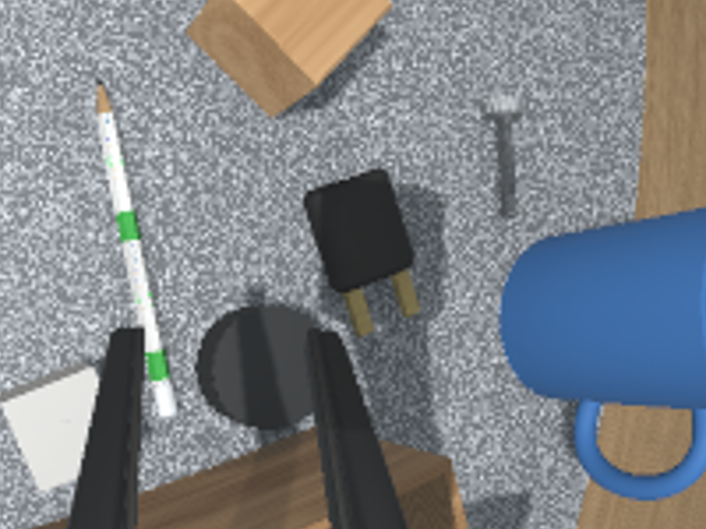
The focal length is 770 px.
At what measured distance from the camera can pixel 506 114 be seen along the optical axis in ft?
1.08

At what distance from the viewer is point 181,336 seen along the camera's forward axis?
27.1 centimetres

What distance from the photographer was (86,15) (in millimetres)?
261

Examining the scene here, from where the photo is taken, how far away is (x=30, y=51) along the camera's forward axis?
0.25 metres

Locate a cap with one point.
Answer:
(255, 368)

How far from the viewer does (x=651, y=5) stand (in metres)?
1.65

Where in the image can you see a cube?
[54,421]

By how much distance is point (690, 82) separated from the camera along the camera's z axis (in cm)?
168.4

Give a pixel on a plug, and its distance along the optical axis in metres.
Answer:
(361, 241), 0.285 metres

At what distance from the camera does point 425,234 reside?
320 mm

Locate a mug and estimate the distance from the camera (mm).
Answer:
[651, 326], 256 mm

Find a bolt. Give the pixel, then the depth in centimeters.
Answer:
(503, 146), 32.9 centimeters

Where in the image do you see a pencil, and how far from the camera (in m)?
[135, 259], 0.258 m

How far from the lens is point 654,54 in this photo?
64.25 inches
